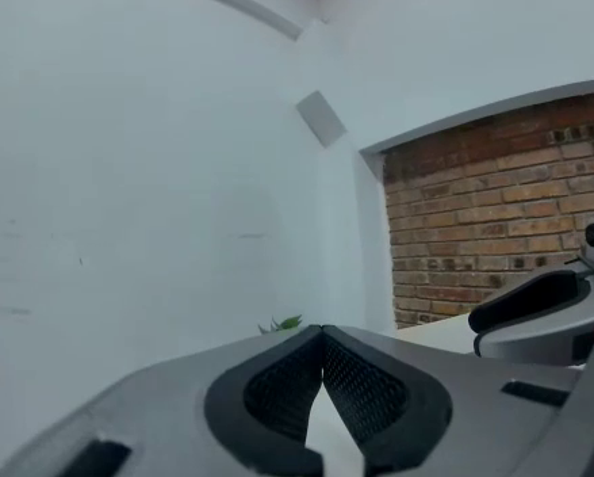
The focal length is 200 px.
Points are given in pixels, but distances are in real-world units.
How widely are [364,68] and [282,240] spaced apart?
861mm

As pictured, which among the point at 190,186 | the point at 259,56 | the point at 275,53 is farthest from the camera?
the point at 275,53

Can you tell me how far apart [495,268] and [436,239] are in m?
0.252

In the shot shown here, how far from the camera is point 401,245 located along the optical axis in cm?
82.7

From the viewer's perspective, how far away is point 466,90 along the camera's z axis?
0.440 meters

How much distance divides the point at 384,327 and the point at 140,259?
3.066 feet

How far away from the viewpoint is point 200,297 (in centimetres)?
54.6

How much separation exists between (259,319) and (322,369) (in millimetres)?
593

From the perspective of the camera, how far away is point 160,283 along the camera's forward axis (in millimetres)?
484

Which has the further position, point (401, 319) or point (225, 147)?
point (401, 319)

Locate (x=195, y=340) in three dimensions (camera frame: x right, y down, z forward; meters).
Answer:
(-0.287, 0.286, 0.521)

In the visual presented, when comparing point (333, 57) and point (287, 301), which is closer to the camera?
point (287, 301)

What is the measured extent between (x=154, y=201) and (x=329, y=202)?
64.4 centimetres

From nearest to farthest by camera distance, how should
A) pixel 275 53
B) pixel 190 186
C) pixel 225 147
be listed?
pixel 190 186
pixel 225 147
pixel 275 53

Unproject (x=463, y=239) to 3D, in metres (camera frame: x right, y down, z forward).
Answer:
(0.616, 0.010, 0.617)

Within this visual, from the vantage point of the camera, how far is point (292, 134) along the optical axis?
0.784m

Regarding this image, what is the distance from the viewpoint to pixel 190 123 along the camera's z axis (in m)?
0.545

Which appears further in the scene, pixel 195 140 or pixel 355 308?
pixel 355 308

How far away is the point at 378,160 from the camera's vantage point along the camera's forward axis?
2.884 feet

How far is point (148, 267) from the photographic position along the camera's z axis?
1.538ft

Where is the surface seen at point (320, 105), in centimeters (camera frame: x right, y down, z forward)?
(8.5, -55.0, 74.0)

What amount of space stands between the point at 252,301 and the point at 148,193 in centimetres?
43.4

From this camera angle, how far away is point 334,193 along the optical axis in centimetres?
84.6
